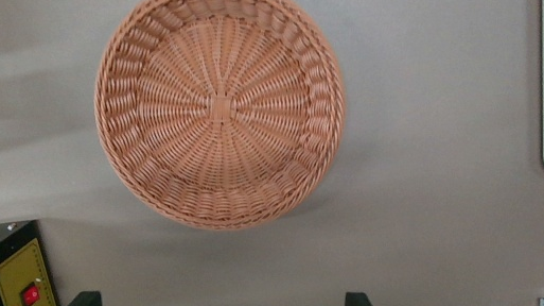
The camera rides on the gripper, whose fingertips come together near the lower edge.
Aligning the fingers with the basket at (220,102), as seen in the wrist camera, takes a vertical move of 7.3 centimetres up.
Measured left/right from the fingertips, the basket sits 3.3 centimetres left.
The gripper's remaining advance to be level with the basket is 37.0 centimetres.
